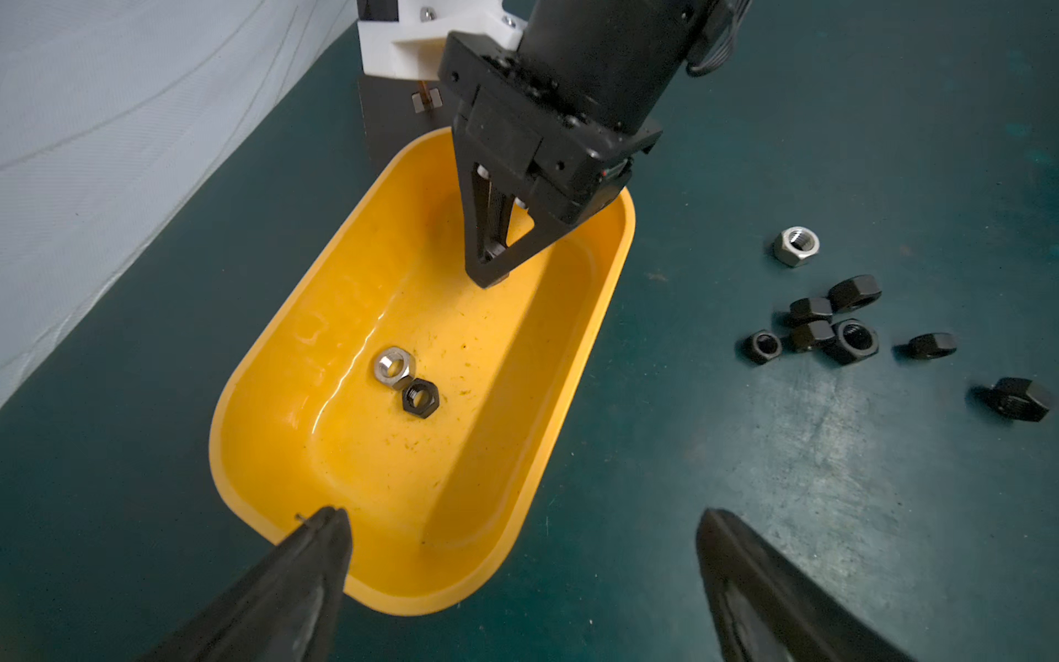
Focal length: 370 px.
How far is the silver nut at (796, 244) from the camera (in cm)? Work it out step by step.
True span ~ 3.0 cm
Edge pixels: (781, 261), (811, 230)
Apparent span = sqrt((811 - 781)**2 + (261 - 230)**2) = 43 px
Depth = focal length * true span / apparent span = 370 * 3.0 / 43 = 25.8 cm
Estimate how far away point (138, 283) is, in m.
0.300
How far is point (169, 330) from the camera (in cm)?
28.0
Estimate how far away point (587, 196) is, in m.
0.127
